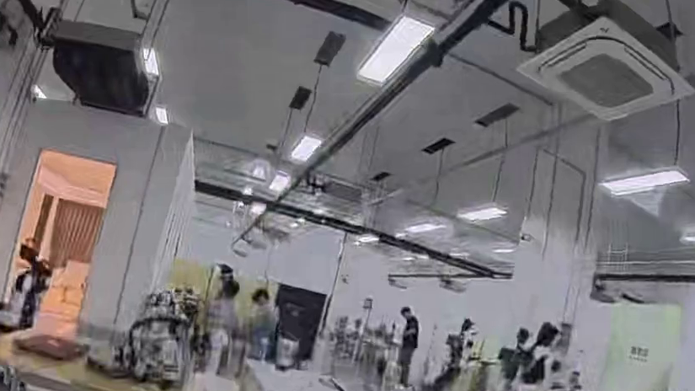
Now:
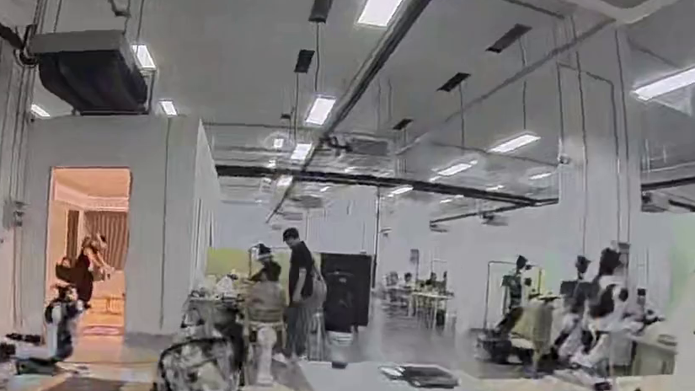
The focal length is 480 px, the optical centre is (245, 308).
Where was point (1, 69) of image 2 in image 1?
[17, 44]
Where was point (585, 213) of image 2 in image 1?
[537, 291]
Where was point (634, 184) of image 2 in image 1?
[588, 272]
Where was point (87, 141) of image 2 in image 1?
[80, 131]
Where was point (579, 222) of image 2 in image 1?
[529, 298]
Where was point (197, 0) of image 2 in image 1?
[214, 20]
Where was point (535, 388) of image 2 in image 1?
out of view
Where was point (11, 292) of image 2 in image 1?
out of view
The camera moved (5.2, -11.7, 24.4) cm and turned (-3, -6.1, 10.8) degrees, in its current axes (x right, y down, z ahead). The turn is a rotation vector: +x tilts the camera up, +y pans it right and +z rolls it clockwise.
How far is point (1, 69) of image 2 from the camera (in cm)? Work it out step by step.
Same point in image 1: (17, 44)
Lens distortion: too large to triangulate
Depth by eye: about 510.8 cm
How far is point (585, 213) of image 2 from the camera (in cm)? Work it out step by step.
Same point in image 1: (537, 291)
Lens distortion: too large to triangulate
Depth by eye: about 543.9 cm
